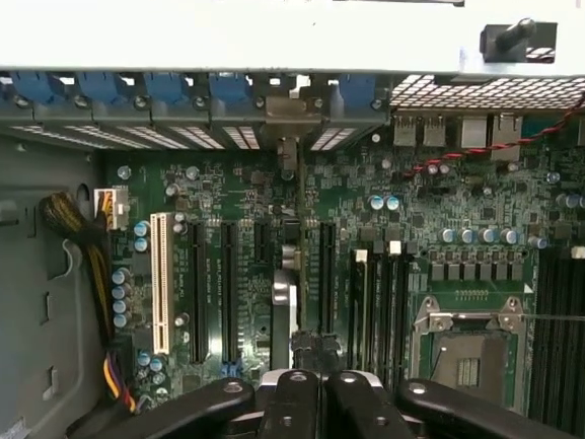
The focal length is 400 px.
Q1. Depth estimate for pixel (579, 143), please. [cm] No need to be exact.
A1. 23

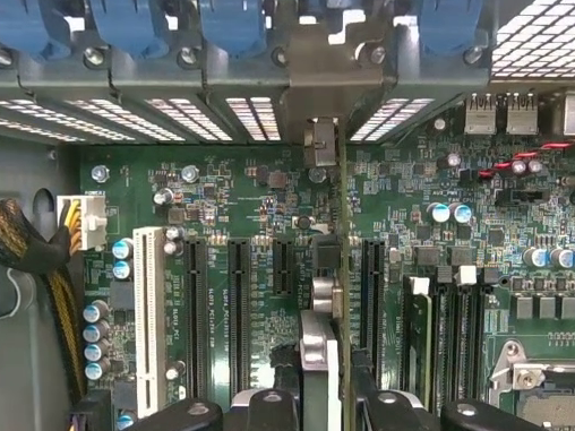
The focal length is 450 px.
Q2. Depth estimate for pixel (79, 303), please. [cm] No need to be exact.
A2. 20

